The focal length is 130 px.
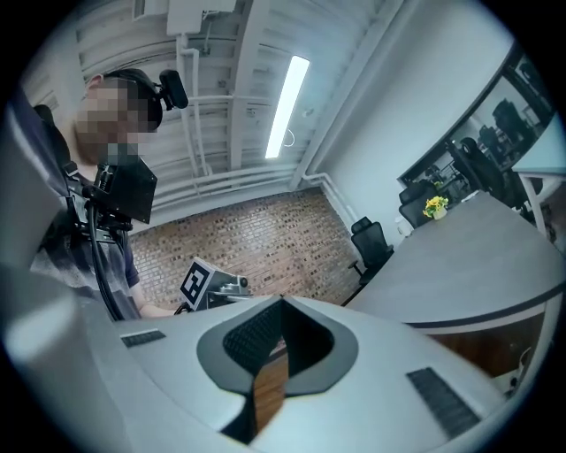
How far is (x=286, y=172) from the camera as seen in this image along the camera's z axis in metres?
2.326

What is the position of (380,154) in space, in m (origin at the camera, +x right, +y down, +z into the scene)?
(1.524, -1.077, 1.642)

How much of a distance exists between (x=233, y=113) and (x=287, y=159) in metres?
1.649

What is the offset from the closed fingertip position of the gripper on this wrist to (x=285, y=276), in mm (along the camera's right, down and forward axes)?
(54, 710, 1756)

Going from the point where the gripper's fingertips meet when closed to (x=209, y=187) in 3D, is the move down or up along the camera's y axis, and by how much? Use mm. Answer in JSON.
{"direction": "up", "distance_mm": 587}

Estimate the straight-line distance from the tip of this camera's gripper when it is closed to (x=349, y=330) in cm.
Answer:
6.7

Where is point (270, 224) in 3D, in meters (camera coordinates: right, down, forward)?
(-0.196, 0.003, 2.194)

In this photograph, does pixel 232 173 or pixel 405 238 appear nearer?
pixel 405 238

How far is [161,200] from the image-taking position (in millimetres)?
1443

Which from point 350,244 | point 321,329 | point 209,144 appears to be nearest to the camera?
point 321,329

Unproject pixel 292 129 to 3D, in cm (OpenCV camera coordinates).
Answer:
(17.7, -161.7, 199.9)

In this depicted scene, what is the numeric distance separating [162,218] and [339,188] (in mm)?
3229

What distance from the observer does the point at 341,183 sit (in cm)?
247.1

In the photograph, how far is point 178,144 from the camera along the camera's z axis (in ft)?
4.408

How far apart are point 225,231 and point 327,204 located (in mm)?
2129

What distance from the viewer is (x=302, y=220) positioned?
2420mm

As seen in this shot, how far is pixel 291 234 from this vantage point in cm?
222.4

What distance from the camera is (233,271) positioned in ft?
5.563

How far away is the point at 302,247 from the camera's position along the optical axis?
216.4 cm

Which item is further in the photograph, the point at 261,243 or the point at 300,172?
the point at 300,172

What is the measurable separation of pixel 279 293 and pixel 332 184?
2106 millimetres

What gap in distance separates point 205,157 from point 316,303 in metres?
2.314

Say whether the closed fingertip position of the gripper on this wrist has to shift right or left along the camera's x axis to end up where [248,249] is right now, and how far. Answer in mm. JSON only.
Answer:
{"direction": "left", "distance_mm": 476}

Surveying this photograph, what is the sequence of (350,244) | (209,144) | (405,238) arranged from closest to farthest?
1. (405,238)
2. (209,144)
3. (350,244)

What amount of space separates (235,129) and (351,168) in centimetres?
201.2

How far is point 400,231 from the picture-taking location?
997 millimetres

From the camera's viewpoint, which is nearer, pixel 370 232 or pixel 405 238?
pixel 405 238
